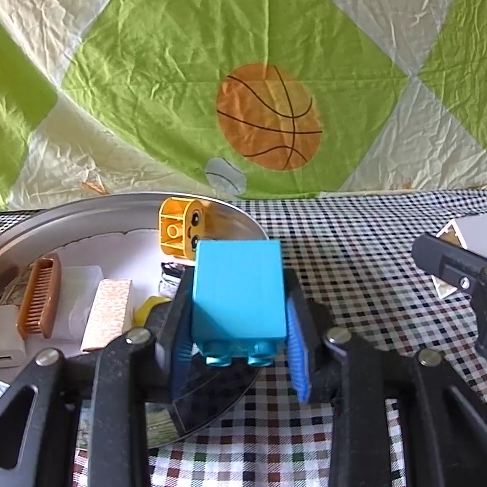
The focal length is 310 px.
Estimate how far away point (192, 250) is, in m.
0.31
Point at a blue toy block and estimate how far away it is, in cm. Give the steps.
Position in the image: (237, 289)
Opposite edges: (193, 303), (284, 303)
Span in pixels = 284 − 193 = 91 px
Physical span ≈ 3.1 cm
Depth = focal length × physical span / span in pixels = 310 × 3.1 / 91 = 10.6 cm
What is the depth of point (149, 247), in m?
0.33
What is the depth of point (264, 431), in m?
0.14
